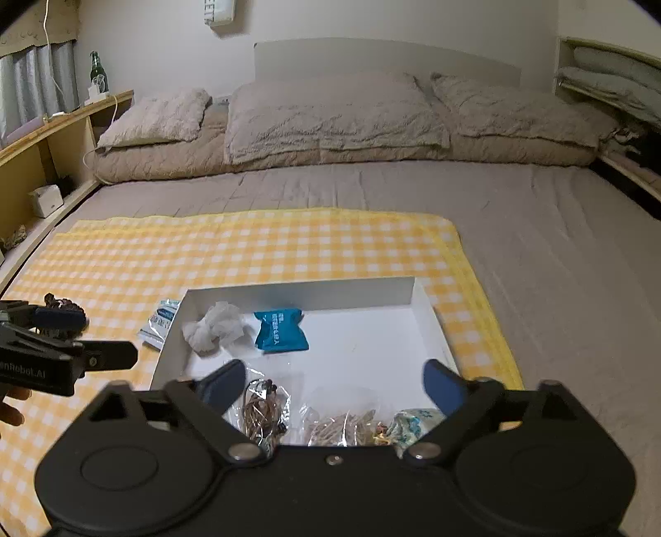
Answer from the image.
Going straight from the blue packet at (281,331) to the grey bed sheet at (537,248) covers 52 cm.
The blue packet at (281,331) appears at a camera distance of 37 cm.
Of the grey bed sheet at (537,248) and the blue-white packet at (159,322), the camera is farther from the grey bed sheet.
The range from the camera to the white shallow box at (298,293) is 41 cm.
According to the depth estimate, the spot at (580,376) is 31 cm from the camera.
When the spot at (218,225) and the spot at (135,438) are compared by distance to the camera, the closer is the spot at (135,438).
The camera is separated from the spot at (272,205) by 67 cm.
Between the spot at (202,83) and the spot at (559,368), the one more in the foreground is the spot at (559,368).
